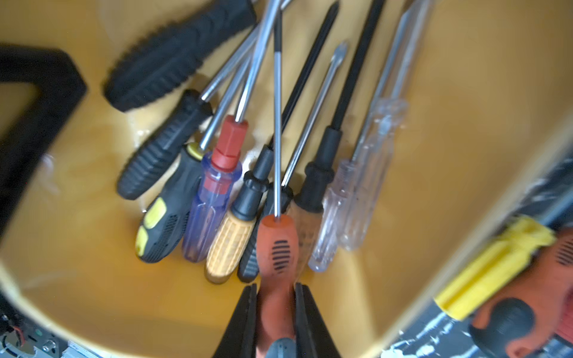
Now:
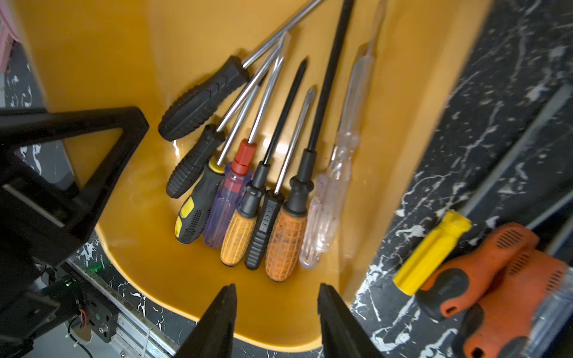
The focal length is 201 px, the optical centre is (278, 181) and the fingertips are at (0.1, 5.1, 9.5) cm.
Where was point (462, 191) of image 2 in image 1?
[537, 190]
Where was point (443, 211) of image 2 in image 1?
[506, 215]
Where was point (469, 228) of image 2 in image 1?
[551, 241]
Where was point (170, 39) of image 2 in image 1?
out of view
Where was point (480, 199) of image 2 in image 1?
[567, 202]
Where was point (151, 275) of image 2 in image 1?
[101, 321]
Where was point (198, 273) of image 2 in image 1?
[174, 297]
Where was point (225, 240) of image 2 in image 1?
[214, 252]
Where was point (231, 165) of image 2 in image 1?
[211, 156]
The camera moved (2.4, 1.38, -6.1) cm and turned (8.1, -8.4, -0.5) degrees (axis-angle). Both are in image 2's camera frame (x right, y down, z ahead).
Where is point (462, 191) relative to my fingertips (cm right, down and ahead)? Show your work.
In image 1: (537, 190)
Lens distortion: small
Corrected for the turn = (537, 190) rotated by (-8.1, 8.4, 0.5) degrees = (641, 228)
Disparity in x = 641 - 462 = 179 px
Pixels from centre = 641 - 278 = 363 px
Depth = (focal length * move right - pixels from centre * move ahead) / disparity = (201 * 2.4 - 363 * (-6.1)) / 179 = (482.4 - (-2214.3)) / 179 = 2696.7 / 179 = 15.1 cm
Right of the camera = (x - centre x) * depth / focal length = (462 - 278) * 15.1 / 201 = 13.8 cm
Down from the camera = (y - centre y) * depth / focal length = (191 - 181) * 15.1 / 201 = 0.8 cm
From the fingertips = (right, down, depth) - fingertips = (13.8, 0.8, 15.1) - (0.1, 5.1, 9.5) = (13.7, -4.3, 5.6) cm
Between the fingers? no
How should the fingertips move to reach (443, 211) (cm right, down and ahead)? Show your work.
In image 1: (506, 215)
Lens distortion: small
Corrected for the turn = (506, 215) rotated by (-8.1, 8.4, 0.5) degrees = (600, 259)
Disparity in x = 600 - 443 = 157 px
Pixels from centre = 600 - 278 = 322 px
Depth = (focal length * move right - pixels from centre * move ahead) / disparity = (201 * 2.4 - 322 * (-6.1)) / 157 = (482.4 - (-1964.2)) / 157 = 2446.6 / 157 = 15.6 cm
Right of the camera ≈ 12.9 cm
Down from the camera ≈ 2.1 cm
From the fingertips = (right, down, depth) - fingertips = (12.9, 2.1, 15.6) - (0.1, 5.1, 9.5) = (12.8, -3.0, 6.1) cm
Between the fingers? no
